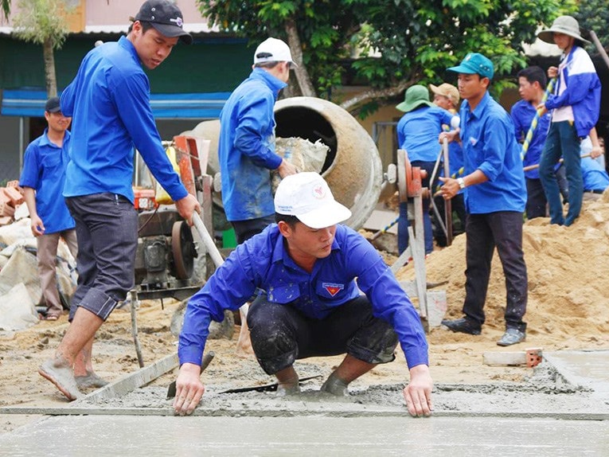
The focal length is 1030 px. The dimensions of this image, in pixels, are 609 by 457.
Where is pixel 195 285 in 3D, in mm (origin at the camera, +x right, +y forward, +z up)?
(-848, 8024, -442)

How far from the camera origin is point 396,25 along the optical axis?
13772 mm

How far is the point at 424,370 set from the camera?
3.93 metres

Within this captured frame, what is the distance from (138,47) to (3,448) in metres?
2.34

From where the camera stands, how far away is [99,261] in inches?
197

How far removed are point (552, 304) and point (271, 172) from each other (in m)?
2.86

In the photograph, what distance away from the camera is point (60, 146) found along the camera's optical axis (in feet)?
28.6

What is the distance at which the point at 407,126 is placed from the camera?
33.9 feet

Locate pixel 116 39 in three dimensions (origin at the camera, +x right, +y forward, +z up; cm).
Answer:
(-321, 1761, 323)

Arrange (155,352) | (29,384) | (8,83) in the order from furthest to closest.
(8,83)
(155,352)
(29,384)

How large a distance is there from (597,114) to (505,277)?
6.61 feet

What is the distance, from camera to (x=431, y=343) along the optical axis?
740 cm

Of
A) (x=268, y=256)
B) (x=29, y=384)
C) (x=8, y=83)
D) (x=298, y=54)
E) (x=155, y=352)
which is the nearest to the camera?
(x=268, y=256)

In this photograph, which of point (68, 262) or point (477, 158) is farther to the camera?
point (68, 262)

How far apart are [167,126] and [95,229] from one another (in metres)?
13.6

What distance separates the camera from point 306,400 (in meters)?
4.37

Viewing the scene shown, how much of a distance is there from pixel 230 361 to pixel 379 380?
1.01 metres

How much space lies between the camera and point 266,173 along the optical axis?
6.75m

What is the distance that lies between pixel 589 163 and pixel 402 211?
2.68 m

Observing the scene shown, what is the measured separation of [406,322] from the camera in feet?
13.2

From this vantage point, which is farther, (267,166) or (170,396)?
(267,166)

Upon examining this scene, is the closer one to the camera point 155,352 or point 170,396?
point 170,396

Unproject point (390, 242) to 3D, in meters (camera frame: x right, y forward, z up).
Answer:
(1.02, 12.28, -0.17)
